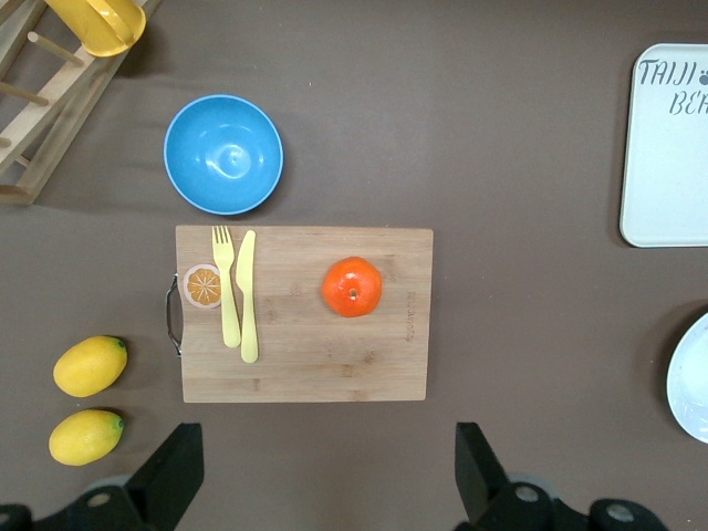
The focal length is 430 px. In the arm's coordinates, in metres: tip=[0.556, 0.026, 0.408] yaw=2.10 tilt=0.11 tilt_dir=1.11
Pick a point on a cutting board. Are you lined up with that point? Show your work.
Cutting board: at (321, 356)
Going straight down, the gripper lands at: (331, 266)
Gap right in the image ≈ -0.016 m
Gap up in the image ≈ -0.125 m
Image right, in the arm's axes = (cos(yaw), sin(yaw)) = (cos(2.10), sin(2.10)) = (-0.505, 0.863)
Image up, in the arm's axes = (-sin(yaw), cos(yaw)) = (-0.863, -0.505)
Move = gap right × image right + gap up × image up = -0.016 × (-0.505, 0.863) + (-0.125) × (-0.863, -0.505) = (0.116, 0.049) m
Target = tip + move = (0.556, 0.026) + (0.116, 0.049) = (0.672, 0.075) m
Distance to move = √(0.116² + 0.049²) = 0.126 m
Lined up (within 0.02 m)? 0.126 ≥ 0.02, so no
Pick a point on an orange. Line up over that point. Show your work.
Orange: at (352, 282)
Going straight down, the gripper lands at: (331, 266)
Gap right in the image ≈ 0.025 m
Gap up in the image ≈ -0.015 m
Image right, in the arm's axes = (cos(yaw), sin(yaw)) = (cos(2.10), sin(2.10)) = (-0.505, 0.863)
Image up, in the arm's axes = (-sin(yaw), cos(yaw)) = (-0.863, -0.505)
Move = gap right × image right + gap up × image up = 0.025 × (-0.505, 0.863) + (-0.015) × (-0.863, -0.505) = (0.000, 0.029) m
Target = tip + move = (0.556, 0.026) + (0.000, 0.029) = (0.556, 0.055) m
Distance to move = √(0.000² + 0.029²) = 0.029 m
Lined up to begin with (within 0.02 m)? 0.029 ≥ 0.02, so no
